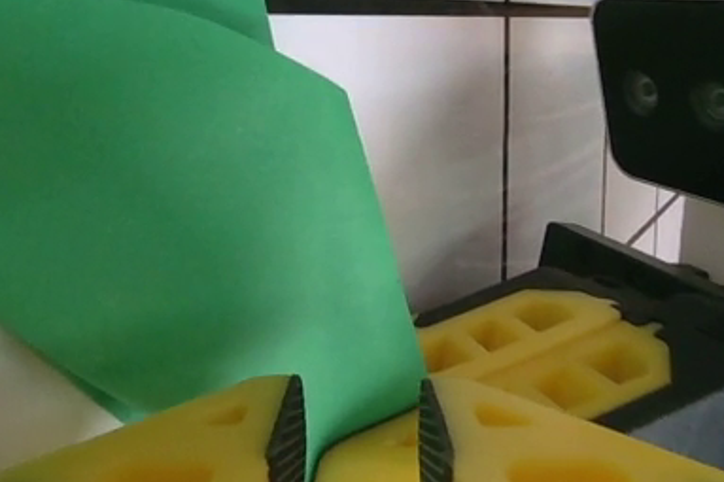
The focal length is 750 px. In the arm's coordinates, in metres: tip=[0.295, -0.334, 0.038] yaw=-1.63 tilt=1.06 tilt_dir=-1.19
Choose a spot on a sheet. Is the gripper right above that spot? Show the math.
Sheet: pixel (34, 59)
Going straight down, the gripper lands at: (252, 380)
Offset right in the picture ≈ -0.029 m
Offset up in the picture ≈ 0.044 m
Picture right, in the arm's axes = (cos(yaw), sin(yaw)) = (cos(-1.63), sin(-1.63)) = (-0.059, -0.998)
Picture up, in the arm's axes = (-sin(yaw), cos(yaw)) = (0.998, -0.059)
Move = offset right × picture right + offset up × picture up = -0.029 × (-0.059, -0.998) + 0.044 × (0.998, -0.059) = (0.046, 0.026) m
Goal = tip + move = (0.295, -0.334) + (0.046, 0.026) = (0.341, -0.308) m
Distance to move = √(0.046² + 0.026²) = 0.053 m
Lined up (within 0.02 m)? 0.053 ≥ 0.02, so no
